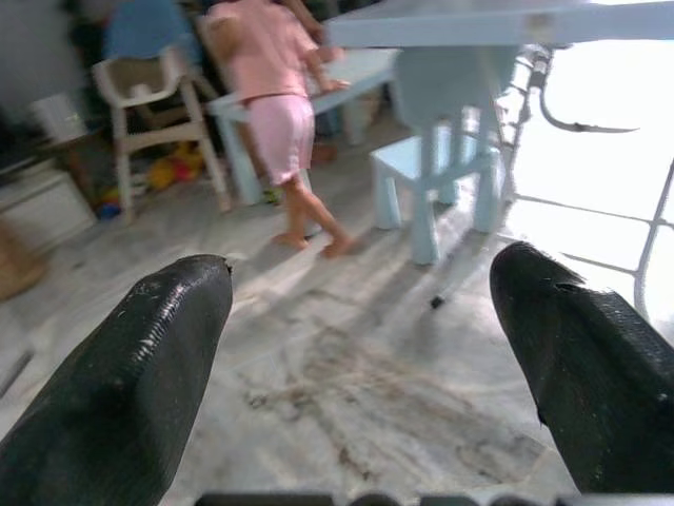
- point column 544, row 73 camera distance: 1031 mm
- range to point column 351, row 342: 1133 mm
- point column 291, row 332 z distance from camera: 1209 mm
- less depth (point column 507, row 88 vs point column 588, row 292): point column 588, row 292
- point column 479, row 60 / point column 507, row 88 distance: 104 mm
